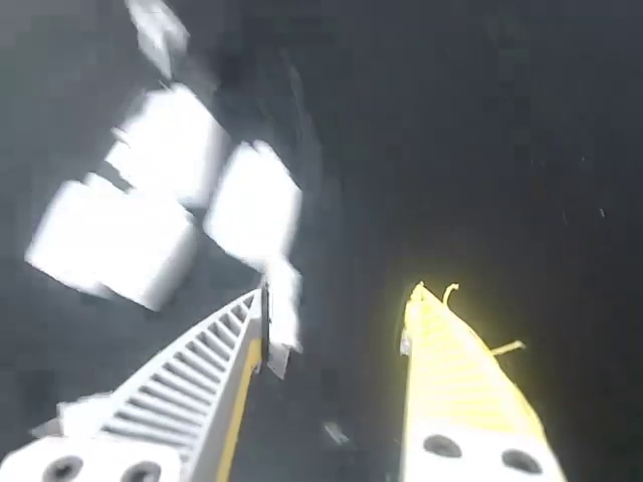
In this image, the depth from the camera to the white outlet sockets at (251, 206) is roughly 24.2cm.
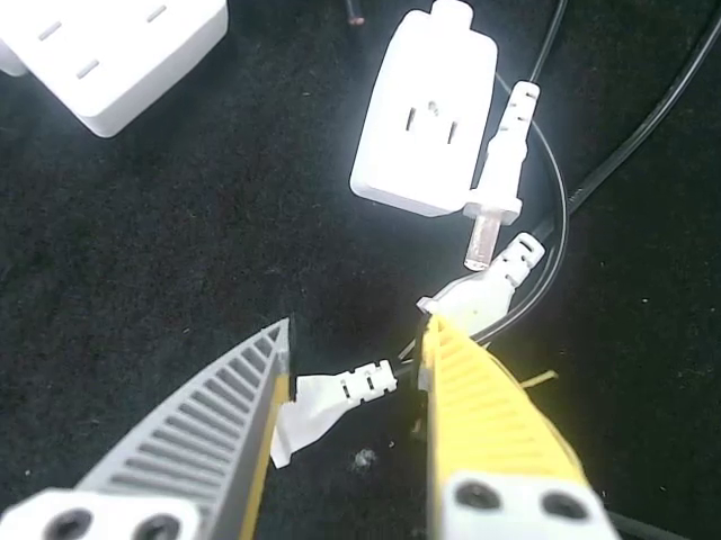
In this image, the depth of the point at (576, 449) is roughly 15.9cm.
